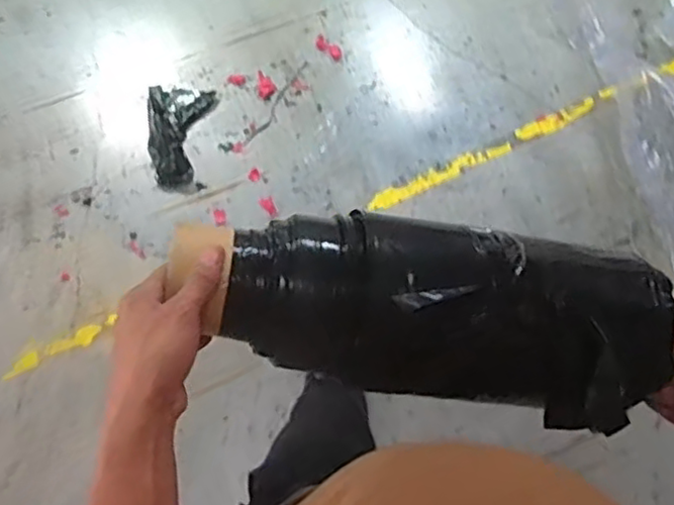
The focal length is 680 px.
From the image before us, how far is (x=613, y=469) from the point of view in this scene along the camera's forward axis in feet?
5.216

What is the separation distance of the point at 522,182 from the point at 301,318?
1.384 meters

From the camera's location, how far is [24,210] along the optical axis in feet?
5.492

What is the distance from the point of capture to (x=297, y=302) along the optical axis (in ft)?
1.856

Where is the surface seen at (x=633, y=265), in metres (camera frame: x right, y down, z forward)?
(0.274, 0.012, 0.640)

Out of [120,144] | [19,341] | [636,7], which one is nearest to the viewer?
[19,341]

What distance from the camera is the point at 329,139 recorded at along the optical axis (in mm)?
1810

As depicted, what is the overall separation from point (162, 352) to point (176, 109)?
138.2cm

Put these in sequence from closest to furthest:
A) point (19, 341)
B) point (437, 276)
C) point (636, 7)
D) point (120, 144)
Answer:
point (437, 276) → point (19, 341) → point (120, 144) → point (636, 7)

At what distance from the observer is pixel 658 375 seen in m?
0.624

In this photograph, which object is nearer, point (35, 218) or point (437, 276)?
point (437, 276)

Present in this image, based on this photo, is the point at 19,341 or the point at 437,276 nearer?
the point at 437,276

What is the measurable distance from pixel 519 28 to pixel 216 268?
1.673 metres

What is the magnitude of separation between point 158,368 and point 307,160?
4.443ft

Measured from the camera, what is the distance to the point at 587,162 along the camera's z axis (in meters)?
1.822

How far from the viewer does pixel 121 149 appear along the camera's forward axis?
5.801 ft

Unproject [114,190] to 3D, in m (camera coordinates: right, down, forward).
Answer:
(-0.569, -0.159, 1.734)

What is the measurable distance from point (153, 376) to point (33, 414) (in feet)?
4.197

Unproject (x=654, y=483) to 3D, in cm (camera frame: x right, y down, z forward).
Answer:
(75.2, 54.8, 163.7)

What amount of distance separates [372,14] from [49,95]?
91.2 centimetres

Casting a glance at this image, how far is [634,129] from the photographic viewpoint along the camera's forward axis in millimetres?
1845

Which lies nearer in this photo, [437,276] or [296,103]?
[437,276]

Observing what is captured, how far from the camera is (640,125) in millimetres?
1847
